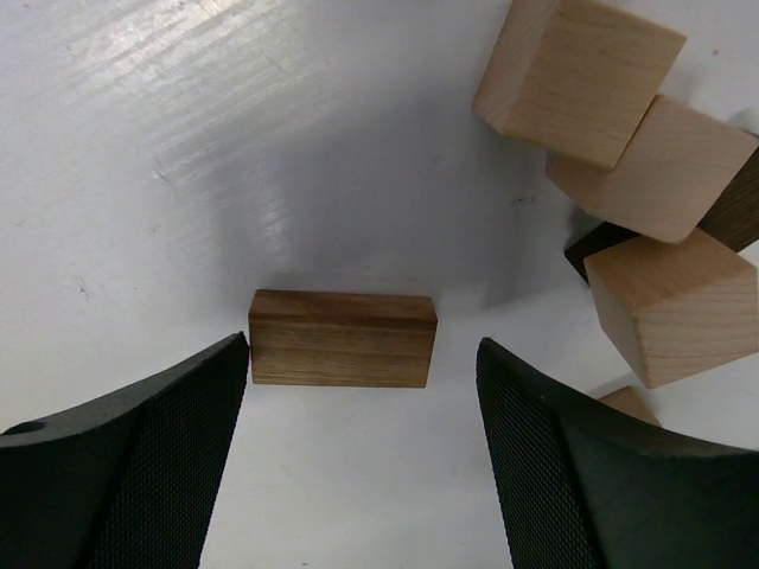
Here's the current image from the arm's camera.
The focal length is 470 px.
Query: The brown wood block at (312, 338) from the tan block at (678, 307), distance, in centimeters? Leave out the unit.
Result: 10.0
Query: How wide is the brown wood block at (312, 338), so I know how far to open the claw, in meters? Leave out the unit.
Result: 0.031
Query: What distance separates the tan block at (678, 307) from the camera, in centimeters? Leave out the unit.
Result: 11.1
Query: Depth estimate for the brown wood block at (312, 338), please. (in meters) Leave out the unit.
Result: 0.147
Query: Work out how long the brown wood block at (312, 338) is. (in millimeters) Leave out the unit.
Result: 58
